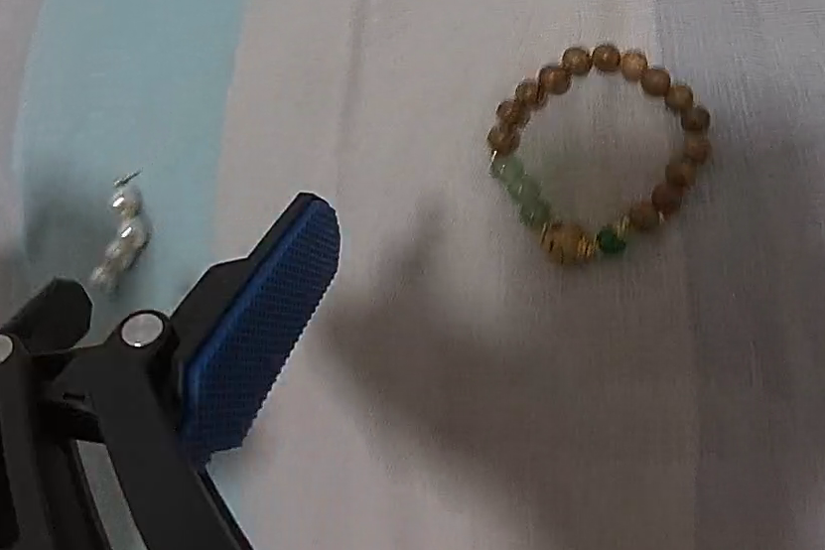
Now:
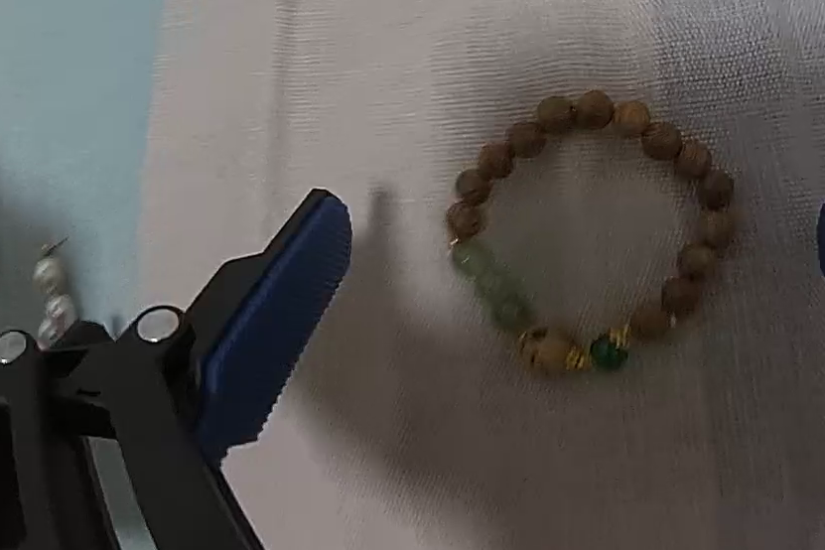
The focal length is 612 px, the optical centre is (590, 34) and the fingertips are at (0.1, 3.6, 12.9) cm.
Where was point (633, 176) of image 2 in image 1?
[633, 106]
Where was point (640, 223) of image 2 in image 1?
[638, 143]
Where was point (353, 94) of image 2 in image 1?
[416, 46]
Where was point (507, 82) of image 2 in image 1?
[538, 36]
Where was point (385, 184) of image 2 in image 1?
[438, 114]
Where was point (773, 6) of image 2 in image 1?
out of view
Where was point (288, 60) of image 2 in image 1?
[363, 20]
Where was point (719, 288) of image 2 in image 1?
[697, 195]
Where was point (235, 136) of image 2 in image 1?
[313, 81]
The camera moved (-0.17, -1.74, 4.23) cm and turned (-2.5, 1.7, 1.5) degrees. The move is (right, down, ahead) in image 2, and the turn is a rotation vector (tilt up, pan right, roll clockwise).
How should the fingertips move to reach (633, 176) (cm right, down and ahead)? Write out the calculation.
In image 1: (633, 106)
Lens distortion: small
Without the rotation = (633, 106) rotated by (2.5, -1.7, -1.5) degrees = (616, 78)
Parallax in y = 78 - 176 = -98 px
Pixels from centre = 78 - 34 = 44 px
Depth = (focal length * move down - pixels from centre * move ahead) / parallax = (612 * (-1.74) - 44 * 4.23) / (-98) = (-1064.88 - 186.12) / (-98) = -1251 / (-98) = 12.8 cm
Right of the camera = (x - centre x) * depth / focal length = (633 - 590) * 12.8 / 612 = 0.9 cm
Down from the camera = (y - centre y) * depth / focal length = (176 - 34) * 12.8 / 612 = 3.0 cm
Offset = (right, down, depth) - fingertips = (0.9, 3.0, 12.8) - (0.1, 3.6, 12.9) = (0.8, -0.6, -0.1) cm
Between the fingers? yes
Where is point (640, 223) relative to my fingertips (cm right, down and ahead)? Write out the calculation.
In image 1: (638, 143)
Lens distortion: small
Without the rotation = (638, 143) rotated by (2.5, -1.7, -1.5) degrees = (622, 114)
Parallax in y = 114 - 223 = -109 px
Pixels from centre = 114 - 34 = 80 px
Depth = (focal length * move down - pixels from centre * move ahead) / parallax = (612 * (-1.74) - 80 * 4.23) / (-109) = (-1064.88 - 338.4) / (-109) = -1403.28 / (-109) = 12.9 cm
Right of the camera: about 1.1 cm
Down from the camera: about 4.1 cm
Offset = (right, down, depth) - fingertips = (1.1, 4.1, 12.9) - (0.1, 3.6, 12.9) = (1.0, 0.5, 0.0) cm
Between the fingers? yes
